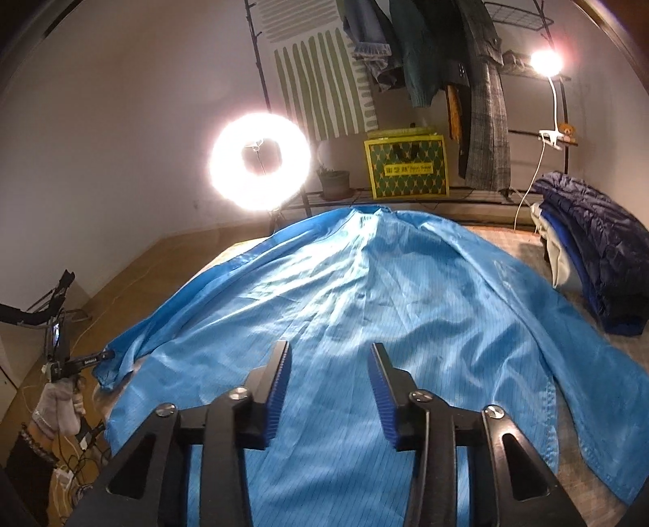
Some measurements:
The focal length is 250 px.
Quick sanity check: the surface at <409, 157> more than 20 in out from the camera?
Yes.
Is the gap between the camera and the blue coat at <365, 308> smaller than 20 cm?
No.
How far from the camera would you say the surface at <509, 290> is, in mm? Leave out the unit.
281
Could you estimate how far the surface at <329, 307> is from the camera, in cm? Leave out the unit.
37.2
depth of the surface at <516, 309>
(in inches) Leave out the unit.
9.8
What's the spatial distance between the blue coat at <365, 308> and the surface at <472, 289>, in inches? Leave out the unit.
6.2
